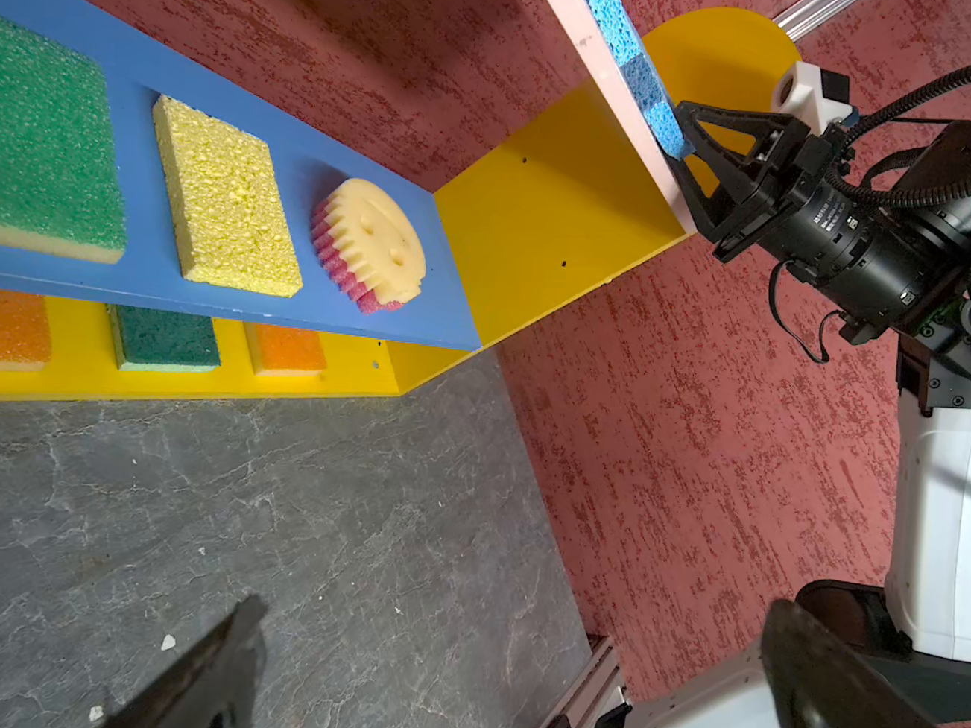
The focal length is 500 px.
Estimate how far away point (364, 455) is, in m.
0.562
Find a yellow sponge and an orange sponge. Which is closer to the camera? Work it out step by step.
Yellow sponge: pixel (228, 214), depth: about 33.2 cm
Orange sponge: pixel (288, 352), depth: about 49.1 cm
Compare the depths: 33.2 < 49.1
Answer: yellow sponge
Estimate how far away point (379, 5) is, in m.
0.534
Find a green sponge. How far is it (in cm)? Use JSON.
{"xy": [163, 342], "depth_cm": 39.3}
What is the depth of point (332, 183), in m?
0.467
